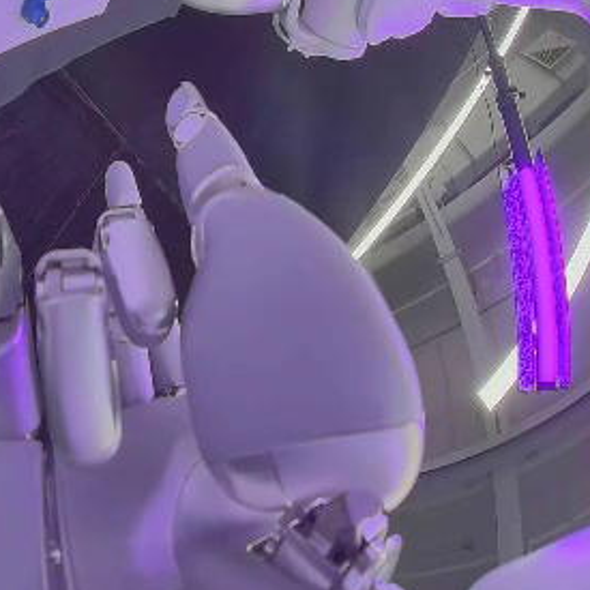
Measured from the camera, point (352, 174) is 1.345 m away.
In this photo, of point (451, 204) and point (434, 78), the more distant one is point (451, 204).
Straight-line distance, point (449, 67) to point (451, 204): 1.884 m.
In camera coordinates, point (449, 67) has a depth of 1.182 m.
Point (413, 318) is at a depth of 3.004 m.
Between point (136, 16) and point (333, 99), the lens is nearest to point (136, 16).
